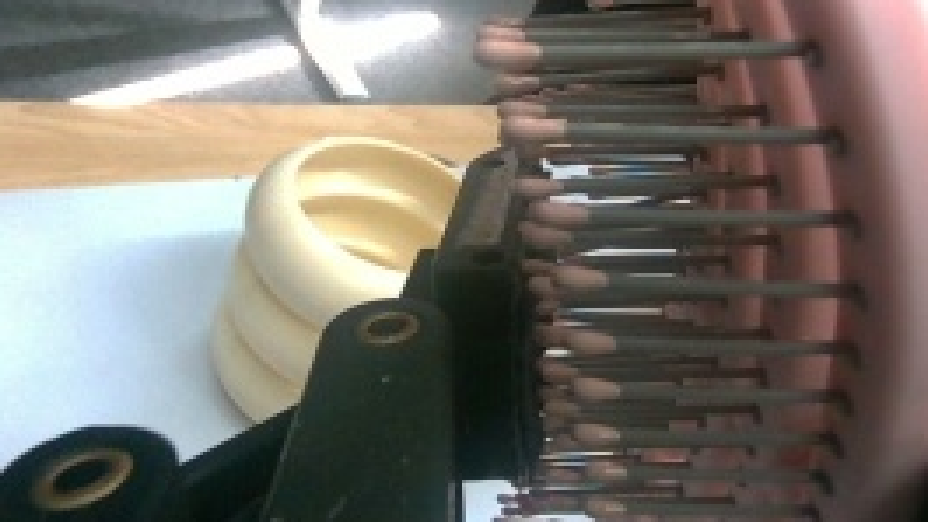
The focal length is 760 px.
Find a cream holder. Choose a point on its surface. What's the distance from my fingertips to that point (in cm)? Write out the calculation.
Where the fingertips would meet: pixel (635, 233), depth ~ 11.4 cm
Cream holder: pixel (351, 197), depth ~ 33.0 cm
Forward = object depth - fingertip depth = 33.0 - 11.4 = 21.6 cm
Right of the fingertips ~ -10.4 cm
Down from the fingertips ~ -0.1 cm
Straight-line distance = sqrt(forward**2 + right**2 + down**2) = sqrt(21.6**2 + (-10.4)**2 + (-0.1)**2) = 24.0 cm
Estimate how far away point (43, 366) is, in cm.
28.7
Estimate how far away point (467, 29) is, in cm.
222.5
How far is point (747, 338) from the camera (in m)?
0.068
